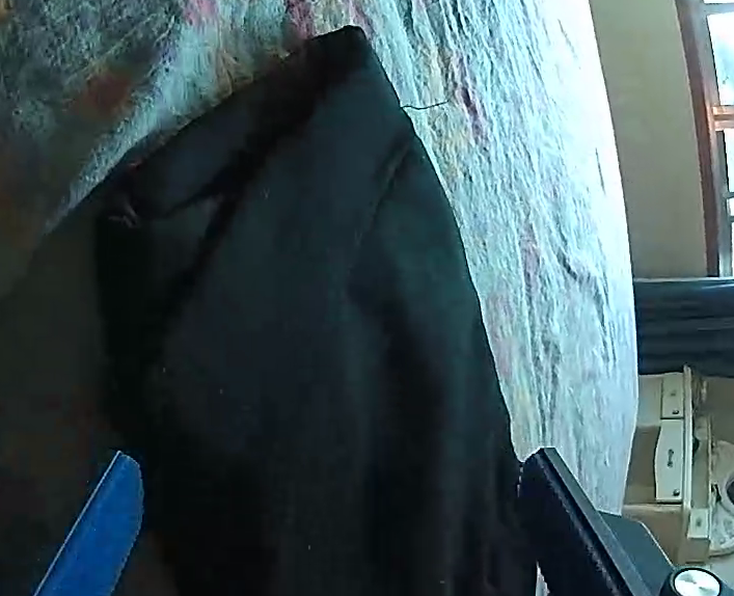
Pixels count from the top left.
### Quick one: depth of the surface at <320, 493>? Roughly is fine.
17 cm

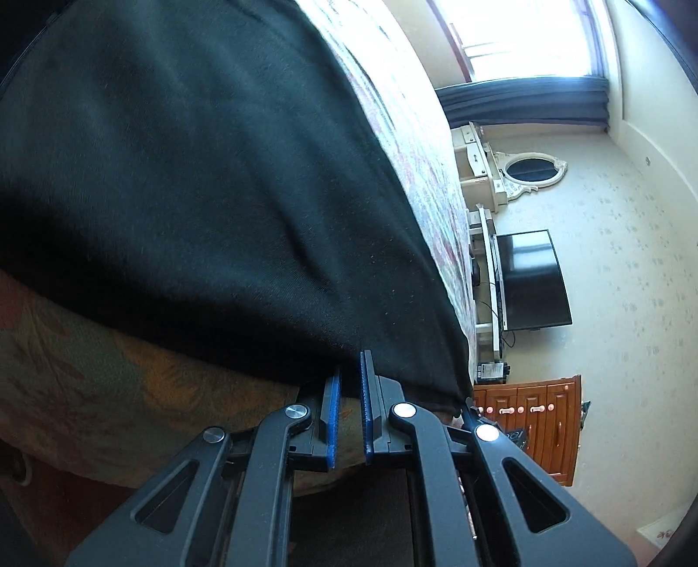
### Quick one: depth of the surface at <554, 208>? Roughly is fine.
190 cm

